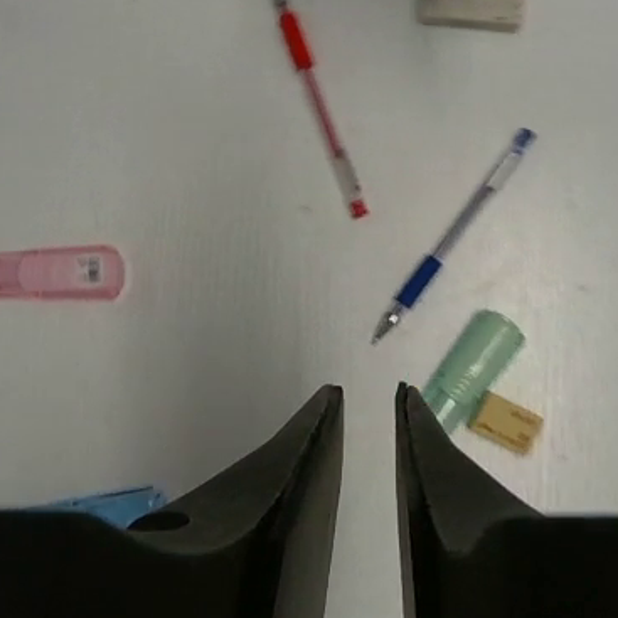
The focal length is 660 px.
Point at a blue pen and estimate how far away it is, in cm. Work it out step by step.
Position in the image: (499, 175)
Edge pixels: (373, 343), (531, 131)
Apparent size = sqrt((531 - 373)^2 + (343 - 131)^2) = 264 px
Physical size ≈ 13.9 cm
Distance = focal length * physical size / apparent size = 660 * 13.9 / 264 = 34.8 cm
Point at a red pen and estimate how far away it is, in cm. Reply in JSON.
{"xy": [288, 22], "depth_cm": 34.4}
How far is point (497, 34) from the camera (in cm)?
35.1
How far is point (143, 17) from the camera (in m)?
0.349
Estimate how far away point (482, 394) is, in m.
0.338
